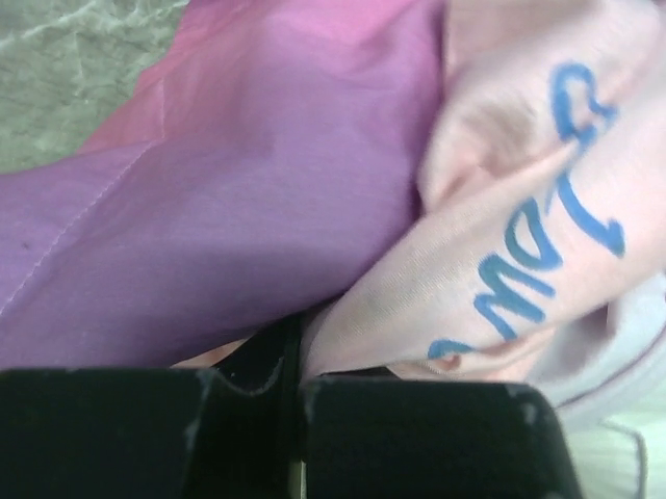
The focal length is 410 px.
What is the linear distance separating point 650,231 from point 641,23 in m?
0.047

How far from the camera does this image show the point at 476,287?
8.4cm

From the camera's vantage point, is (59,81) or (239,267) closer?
(239,267)

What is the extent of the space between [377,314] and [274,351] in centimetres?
2.4

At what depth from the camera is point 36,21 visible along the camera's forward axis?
0.782ft

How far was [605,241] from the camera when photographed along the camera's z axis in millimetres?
90

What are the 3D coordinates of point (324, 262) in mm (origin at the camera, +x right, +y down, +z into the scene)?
(-2, 2, 93)

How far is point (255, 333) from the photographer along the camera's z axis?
10.7cm

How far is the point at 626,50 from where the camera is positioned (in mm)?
91

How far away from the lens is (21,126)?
0.754 ft

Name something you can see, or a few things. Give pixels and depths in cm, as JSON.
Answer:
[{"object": "purple panel", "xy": [228, 187], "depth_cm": 9.9}]

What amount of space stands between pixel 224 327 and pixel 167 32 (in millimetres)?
263

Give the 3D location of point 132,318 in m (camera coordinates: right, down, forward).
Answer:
(-0.049, 0.016, 0.099)

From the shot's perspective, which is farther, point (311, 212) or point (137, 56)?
point (137, 56)

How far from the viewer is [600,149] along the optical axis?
9.0 centimetres

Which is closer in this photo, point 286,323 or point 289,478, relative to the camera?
point 289,478

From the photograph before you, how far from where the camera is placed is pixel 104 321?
0.100 metres

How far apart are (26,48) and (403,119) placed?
0.814 feet
